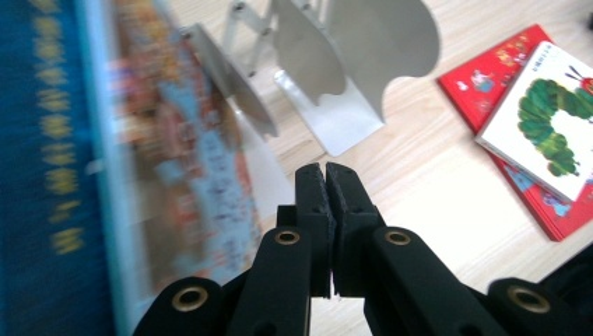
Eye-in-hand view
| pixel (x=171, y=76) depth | 19 cm |
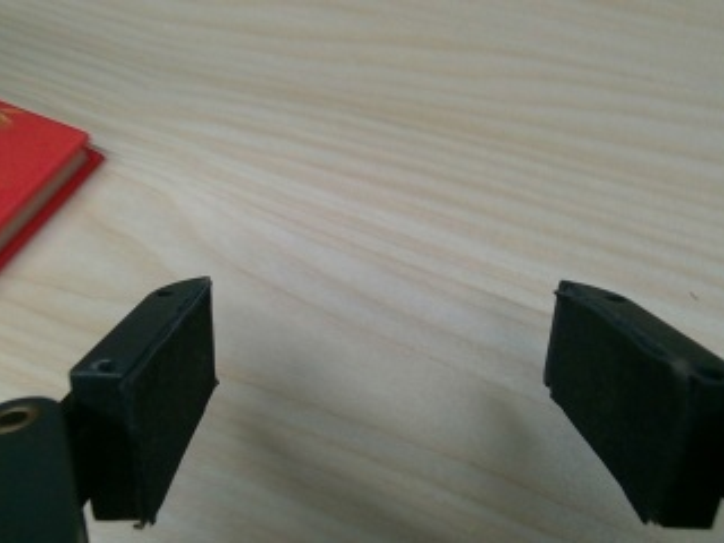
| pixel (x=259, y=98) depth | 17 cm |
